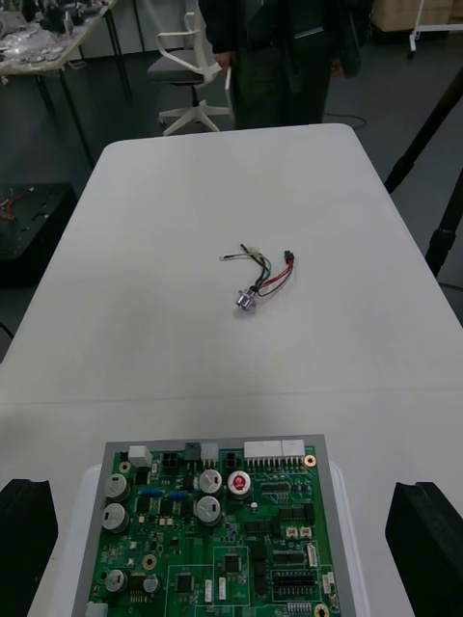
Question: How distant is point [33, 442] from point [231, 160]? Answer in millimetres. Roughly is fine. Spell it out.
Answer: Eight hundred eight millimetres.

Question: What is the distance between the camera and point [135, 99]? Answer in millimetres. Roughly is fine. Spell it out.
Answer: Three thousand three hundred fifty-three millimetres.

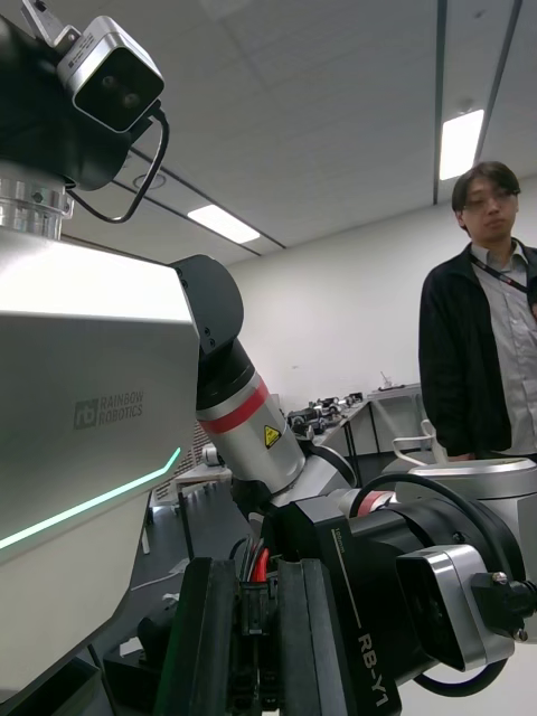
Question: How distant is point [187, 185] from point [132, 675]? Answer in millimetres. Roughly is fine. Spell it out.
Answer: Three thousand one hundred seventy millimetres.

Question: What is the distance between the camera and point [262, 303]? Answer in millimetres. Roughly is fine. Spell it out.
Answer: Five thousand five hundred forty-three millimetres.

